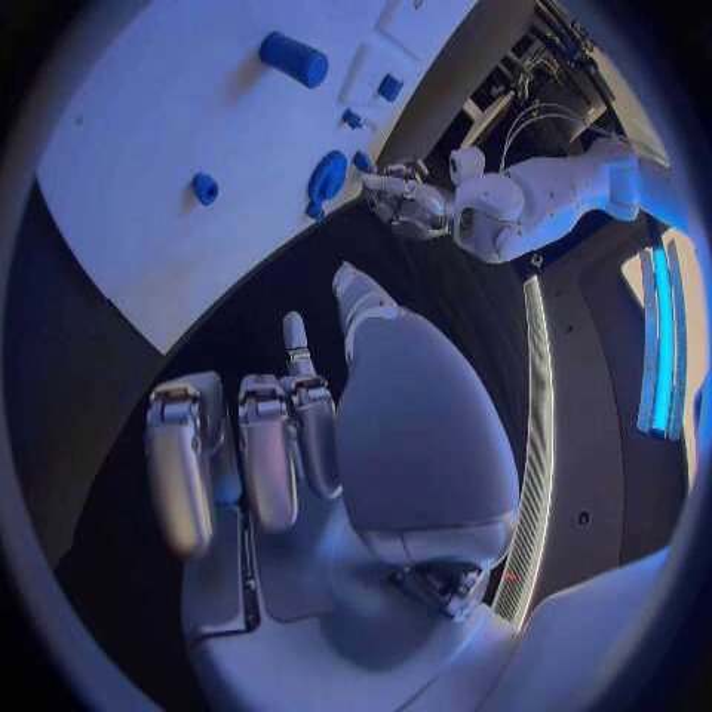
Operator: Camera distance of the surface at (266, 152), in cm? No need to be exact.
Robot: 11
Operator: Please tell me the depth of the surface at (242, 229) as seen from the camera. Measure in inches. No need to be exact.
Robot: 6
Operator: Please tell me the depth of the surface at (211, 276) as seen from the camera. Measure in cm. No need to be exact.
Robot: 16
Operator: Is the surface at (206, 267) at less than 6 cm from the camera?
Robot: No.
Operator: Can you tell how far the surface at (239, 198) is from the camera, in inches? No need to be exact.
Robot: 5
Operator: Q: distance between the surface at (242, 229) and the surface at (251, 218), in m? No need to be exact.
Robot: 0.01
